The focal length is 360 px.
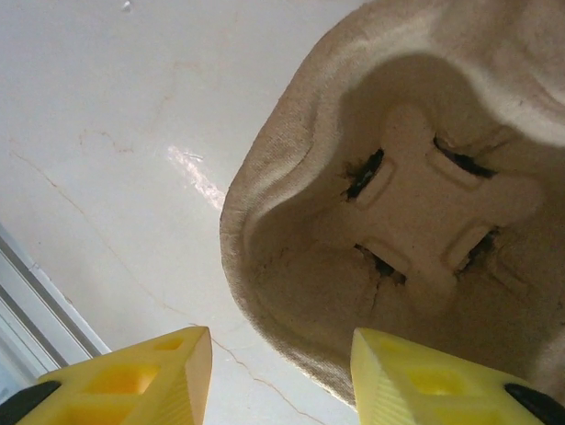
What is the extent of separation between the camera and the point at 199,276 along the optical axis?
20.2 cm

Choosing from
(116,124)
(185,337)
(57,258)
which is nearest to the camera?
(185,337)

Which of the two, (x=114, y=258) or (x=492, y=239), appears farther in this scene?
(x=114, y=258)

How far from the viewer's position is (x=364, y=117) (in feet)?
0.341

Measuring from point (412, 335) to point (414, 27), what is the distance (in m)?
0.087

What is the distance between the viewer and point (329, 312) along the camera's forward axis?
10.9cm

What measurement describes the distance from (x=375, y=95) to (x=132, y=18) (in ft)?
0.490

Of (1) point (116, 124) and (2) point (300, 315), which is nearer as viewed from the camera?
(2) point (300, 315)

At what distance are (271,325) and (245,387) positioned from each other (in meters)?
0.128

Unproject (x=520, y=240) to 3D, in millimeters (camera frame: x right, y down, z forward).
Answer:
(72, 9, 110)

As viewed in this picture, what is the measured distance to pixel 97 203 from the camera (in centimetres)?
21.1

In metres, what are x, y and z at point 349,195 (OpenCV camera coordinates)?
(0.023, -0.006, 0.127)

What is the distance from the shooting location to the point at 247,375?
206mm

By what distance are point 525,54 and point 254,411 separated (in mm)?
211

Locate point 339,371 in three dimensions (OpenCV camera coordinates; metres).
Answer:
(0.016, 0.044, 0.100)

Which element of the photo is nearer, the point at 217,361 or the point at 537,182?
the point at 537,182

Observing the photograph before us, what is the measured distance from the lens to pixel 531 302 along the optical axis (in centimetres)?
9.9

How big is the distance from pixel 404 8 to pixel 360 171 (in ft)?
0.174

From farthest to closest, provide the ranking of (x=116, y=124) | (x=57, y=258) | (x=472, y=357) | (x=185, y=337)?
1. (x=57, y=258)
2. (x=116, y=124)
3. (x=472, y=357)
4. (x=185, y=337)

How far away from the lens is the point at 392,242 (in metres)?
0.128

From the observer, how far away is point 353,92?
9.0cm

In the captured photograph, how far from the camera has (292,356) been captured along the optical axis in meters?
0.102

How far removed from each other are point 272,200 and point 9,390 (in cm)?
29.5
